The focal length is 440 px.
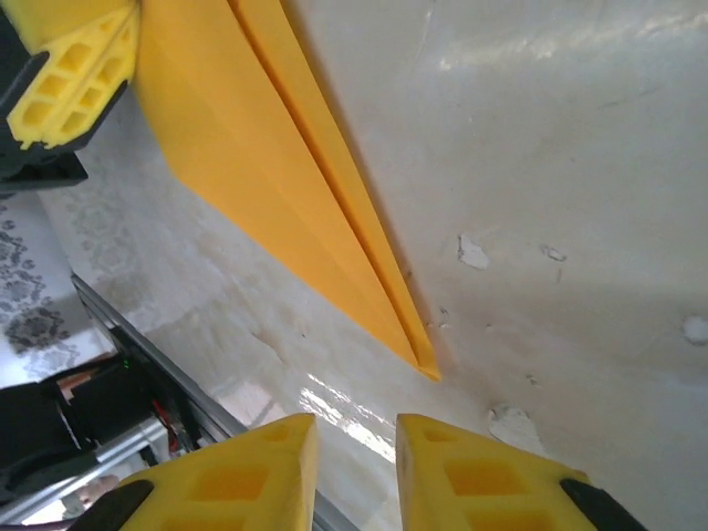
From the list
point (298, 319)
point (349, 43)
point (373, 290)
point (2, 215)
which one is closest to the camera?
point (349, 43)

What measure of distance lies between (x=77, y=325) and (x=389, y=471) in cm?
67.4

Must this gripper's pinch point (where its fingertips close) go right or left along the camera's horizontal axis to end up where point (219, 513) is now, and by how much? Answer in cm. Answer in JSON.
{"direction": "left", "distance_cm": 1.9}

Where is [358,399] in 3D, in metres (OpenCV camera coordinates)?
(0.002, 0.043, 0.144)

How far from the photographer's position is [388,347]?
11.7 centimetres

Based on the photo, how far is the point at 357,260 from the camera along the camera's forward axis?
111mm

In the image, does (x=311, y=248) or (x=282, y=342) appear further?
(x=282, y=342)

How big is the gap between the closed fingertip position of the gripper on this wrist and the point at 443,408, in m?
0.029

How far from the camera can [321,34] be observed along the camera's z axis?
3.61 inches

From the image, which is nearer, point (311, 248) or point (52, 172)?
point (311, 248)

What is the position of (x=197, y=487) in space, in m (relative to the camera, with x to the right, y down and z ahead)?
(-0.024, 0.033, 0.065)

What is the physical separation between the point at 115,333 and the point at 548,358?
49.7 centimetres

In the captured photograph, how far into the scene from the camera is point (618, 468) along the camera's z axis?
0.265ft

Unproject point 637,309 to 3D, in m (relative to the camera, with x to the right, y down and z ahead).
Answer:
(0.044, 0.006, 0.067)

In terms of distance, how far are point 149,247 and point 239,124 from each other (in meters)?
0.159

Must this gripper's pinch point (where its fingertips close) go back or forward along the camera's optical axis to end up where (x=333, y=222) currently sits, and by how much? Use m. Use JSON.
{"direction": "forward", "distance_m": 0.020}

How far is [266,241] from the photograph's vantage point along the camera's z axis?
0.478ft

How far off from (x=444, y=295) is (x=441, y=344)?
0.014 meters

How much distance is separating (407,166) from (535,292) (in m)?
0.035

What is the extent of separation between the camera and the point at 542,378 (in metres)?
0.085

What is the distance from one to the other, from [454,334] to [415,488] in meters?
0.038

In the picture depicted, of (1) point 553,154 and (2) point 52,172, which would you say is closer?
(1) point 553,154

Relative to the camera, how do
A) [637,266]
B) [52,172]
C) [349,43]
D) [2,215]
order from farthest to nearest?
[2,215] → [52,172] → [349,43] → [637,266]

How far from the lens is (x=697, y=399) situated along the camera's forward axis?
0.066 m

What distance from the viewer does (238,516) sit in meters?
0.057

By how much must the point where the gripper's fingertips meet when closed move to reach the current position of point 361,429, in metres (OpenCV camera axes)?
(0.002, 0.020, 0.058)

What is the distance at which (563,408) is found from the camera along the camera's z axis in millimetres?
84
